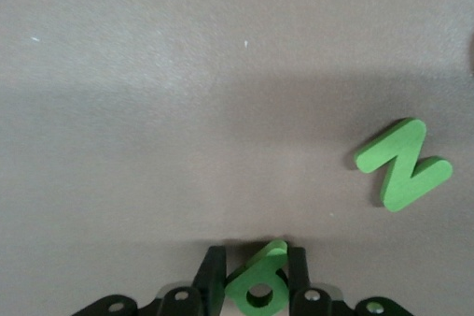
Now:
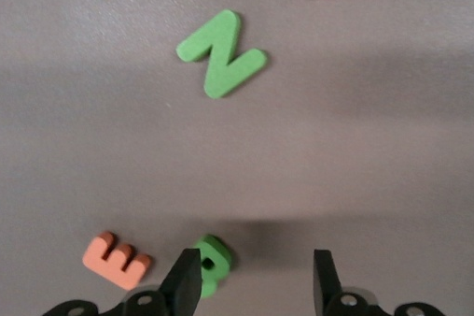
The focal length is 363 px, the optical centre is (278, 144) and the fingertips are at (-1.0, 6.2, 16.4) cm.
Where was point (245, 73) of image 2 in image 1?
[431, 185]
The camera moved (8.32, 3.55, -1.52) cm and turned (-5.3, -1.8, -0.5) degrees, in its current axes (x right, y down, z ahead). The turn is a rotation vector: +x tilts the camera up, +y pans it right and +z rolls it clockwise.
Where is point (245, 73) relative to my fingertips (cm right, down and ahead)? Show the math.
Same point in image 1: (431, 185)
Lens distortion: small
With the camera's turn undone = (431, 185) rotated by (5.3, 1.8, 0.5) degrees = (443, 153)
Shift in x = 443 - 245 = 198 px
Pixels from centre = 443 - 278 = 165 px
Depth = (focal length * move right - pixels from centre * move ahead) / shift = (363 * 8.32 - 165 * (-1.52)) / 198 = (3020.16 - (-250.8)) / 198 = 3270.96 / 198 = 16.5 cm
Right of the camera = (x - centre x) * depth / focal length = (245 - 278) * 16.5 / 363 = -1.5 cm
Down from the camera = (y - centre y) * depth / focal length = (73 - 144) * 16.5 / 363 = -3.2 cm
From the fingertips = (right, down, depth) - fingertips = (-1.5, -3.2, 16.5) - (-1.0, 6.2, 16.4) = (-0.5, -9.4, 0.1) cm
Between the fingers? no
